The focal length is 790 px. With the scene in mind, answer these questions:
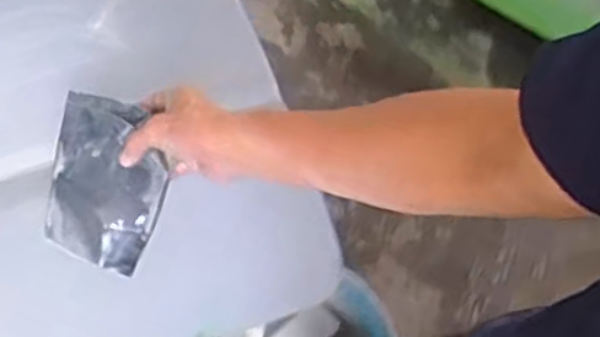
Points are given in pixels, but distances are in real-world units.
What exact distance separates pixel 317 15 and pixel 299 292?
1.03 meters

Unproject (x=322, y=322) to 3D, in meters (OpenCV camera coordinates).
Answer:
(0.035, 0.247, 1.296)

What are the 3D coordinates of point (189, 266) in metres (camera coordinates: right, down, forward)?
(-0.130, 0.115, 0.931)

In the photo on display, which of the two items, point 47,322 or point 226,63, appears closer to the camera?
point 47,322

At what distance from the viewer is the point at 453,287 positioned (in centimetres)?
158.7

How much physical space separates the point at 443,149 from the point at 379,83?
4.119ft

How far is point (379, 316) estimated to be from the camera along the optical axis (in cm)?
125.1

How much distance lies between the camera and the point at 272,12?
5.983ft

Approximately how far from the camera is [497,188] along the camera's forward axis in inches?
19.51

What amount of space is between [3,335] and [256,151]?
430 mm

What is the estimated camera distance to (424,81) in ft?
5.93

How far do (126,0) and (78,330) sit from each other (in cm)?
43.1

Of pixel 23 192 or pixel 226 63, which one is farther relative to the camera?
pixel 226 63

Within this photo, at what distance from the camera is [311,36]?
1815 millimetres

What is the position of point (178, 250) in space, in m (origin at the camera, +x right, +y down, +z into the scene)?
(-0.142, 0.096, 0.923)

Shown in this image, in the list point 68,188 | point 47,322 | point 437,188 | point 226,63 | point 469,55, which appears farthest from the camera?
point 469,55

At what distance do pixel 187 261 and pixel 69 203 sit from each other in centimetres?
23.2

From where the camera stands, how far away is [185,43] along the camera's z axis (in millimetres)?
1028

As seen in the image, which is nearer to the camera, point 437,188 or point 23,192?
point 437,188

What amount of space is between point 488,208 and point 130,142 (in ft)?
1.07

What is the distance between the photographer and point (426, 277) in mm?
1589

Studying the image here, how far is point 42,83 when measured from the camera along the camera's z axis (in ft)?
3.21

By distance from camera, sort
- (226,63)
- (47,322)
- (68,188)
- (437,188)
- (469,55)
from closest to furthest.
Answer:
(437,188) < (68,188) < (47,322) < (226,63) < (469,55)
